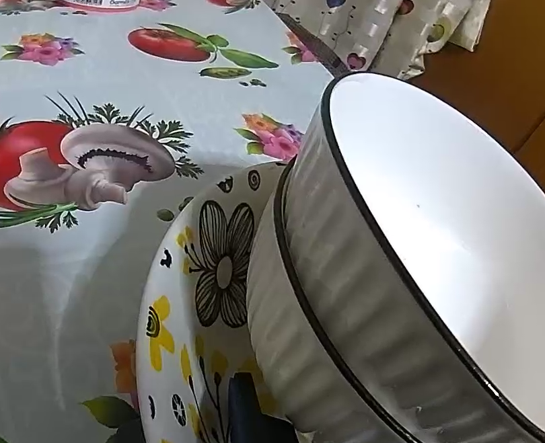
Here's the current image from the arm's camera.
Comparing how far the surface at [521, 315] and the surface at [465, 442] are from the camera, the farther is the surface at [521, 315].
The z-distance from the camera to the surface at [424, 248] is sixteen centimetres.
The z-distance from the camera to the surface at [99, 388] is twelve centimetres.
